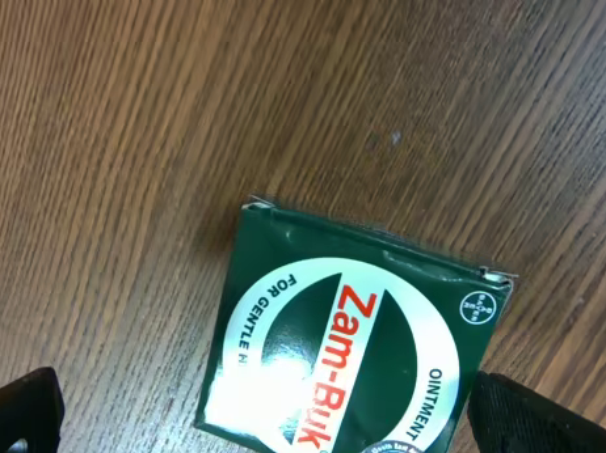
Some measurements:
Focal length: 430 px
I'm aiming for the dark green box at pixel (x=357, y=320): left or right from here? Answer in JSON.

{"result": "right"}

